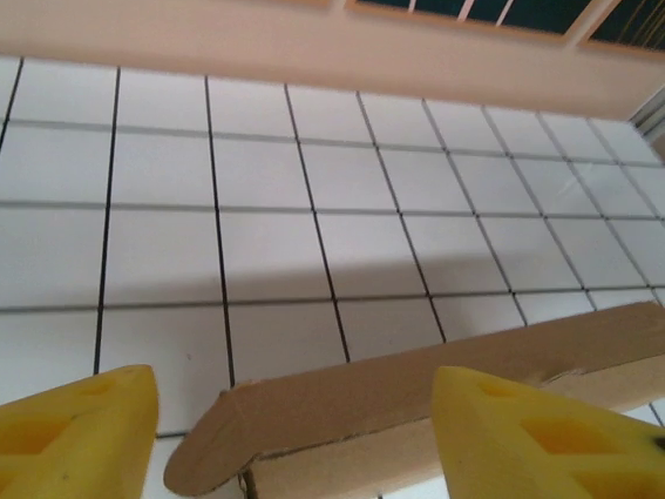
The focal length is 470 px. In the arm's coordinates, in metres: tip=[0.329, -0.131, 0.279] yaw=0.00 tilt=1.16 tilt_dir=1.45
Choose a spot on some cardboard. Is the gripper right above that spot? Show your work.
Cardboard: pixel (340, 431)
Going straight down, the gripper lands at: (224, 474)
Offset right in the image ~ 0.041 m
Offset up in the image ~ 0.014 m
Image right, in the arm's axes = (cos(yaw), sin(yaw)) = (cos(0.00), sin(0.00)) = (1.000, 0.000)
Image up, in the arm's axes = (-sin(yaw), cos(yaw)) = (0.000, 1.000)
Move = offset right * image right + offset up * image up = 0.041 * (1.000, 0.000) + 0.014 * (0.000, 1.000) = (0.041, 0.014) m
Target = tip + move = (0.329, -0.131) + (0.041, 0.014) = (0.370, -0.117) m
Length of the move = sqrt(0.041**2 + 0.014**2) = 0.043 m
Lined up (within 0.02 m)? 0.043 >= 0.02, so no
